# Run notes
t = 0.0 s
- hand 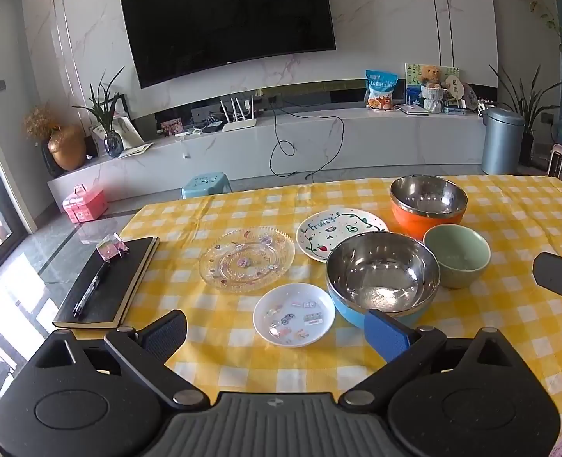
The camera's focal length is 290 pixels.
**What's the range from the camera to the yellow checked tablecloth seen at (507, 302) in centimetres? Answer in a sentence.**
The yellow checked tablecloth seen at (507, 302) sits about 29 cm away.

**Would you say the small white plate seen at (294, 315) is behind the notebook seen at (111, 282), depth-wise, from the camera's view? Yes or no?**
No.

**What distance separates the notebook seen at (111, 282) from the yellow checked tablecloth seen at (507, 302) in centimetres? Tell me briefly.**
59 cm or so.

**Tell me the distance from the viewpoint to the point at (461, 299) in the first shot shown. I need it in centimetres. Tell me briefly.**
31 cm.

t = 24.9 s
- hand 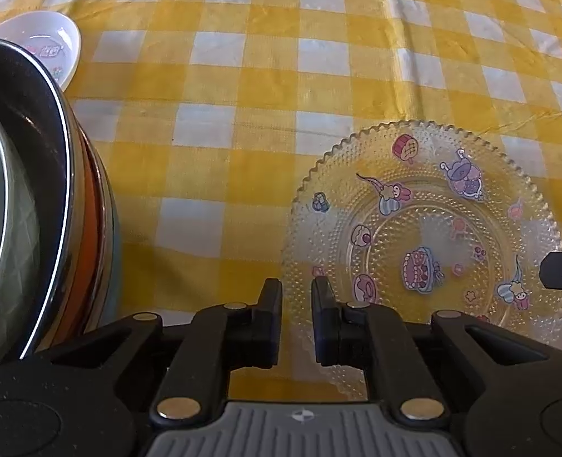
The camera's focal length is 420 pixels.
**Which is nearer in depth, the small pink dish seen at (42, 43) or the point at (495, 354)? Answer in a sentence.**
The point at (495, 354) is closer to the camera.

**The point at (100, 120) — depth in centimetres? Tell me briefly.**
Roughly 20 cm from the viewpoint.

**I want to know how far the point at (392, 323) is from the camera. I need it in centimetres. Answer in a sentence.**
It's about 10 cm away.

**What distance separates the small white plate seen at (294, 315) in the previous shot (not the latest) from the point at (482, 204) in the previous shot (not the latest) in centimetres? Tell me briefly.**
About 43 cm, straight-line.

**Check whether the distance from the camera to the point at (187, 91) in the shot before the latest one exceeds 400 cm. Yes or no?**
No.

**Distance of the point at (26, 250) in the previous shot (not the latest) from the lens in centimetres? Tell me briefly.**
About 157 cm.

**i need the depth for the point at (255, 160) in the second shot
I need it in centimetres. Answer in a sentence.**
It's 20 cm away.

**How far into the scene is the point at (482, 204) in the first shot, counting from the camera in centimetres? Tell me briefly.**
Estimated at 48 cm.

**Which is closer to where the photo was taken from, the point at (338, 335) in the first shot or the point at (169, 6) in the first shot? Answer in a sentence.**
That would be the point at (338, 335) in the first shot.

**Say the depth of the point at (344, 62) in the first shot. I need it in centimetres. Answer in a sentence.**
That's 151 cm.

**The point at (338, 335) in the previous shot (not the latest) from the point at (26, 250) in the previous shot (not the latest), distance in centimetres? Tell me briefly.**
Around 236 cm, point to point.

